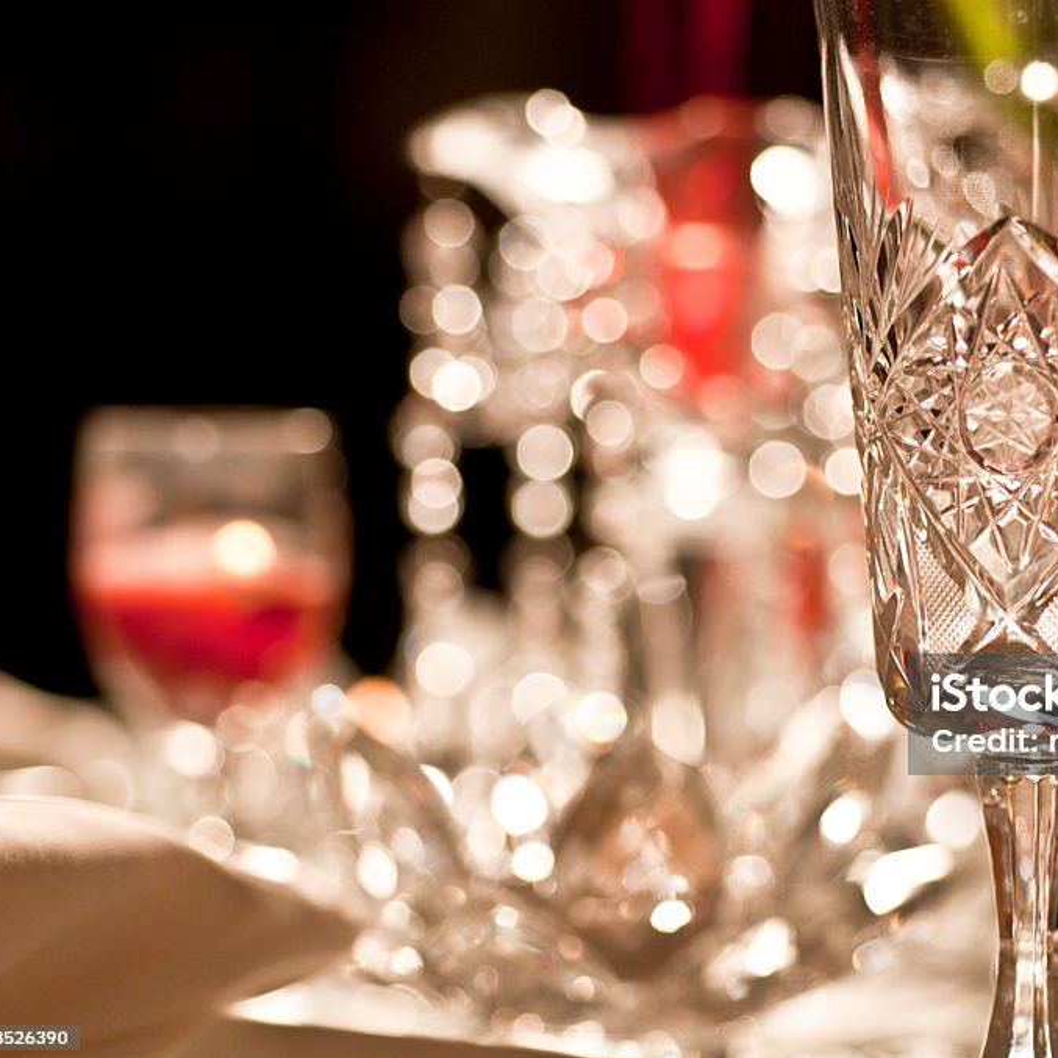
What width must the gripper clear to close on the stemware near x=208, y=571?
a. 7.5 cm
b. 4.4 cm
a
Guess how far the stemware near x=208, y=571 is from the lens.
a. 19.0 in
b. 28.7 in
b
